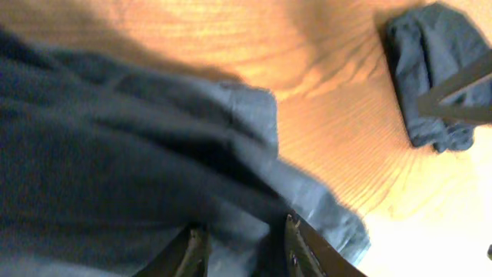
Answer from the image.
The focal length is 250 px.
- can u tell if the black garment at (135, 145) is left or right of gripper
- Left.
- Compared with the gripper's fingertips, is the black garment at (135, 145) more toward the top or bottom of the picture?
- Top.
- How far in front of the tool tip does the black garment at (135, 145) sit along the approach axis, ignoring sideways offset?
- Approx. 52mm.
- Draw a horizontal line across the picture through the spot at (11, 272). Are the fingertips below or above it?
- Above.
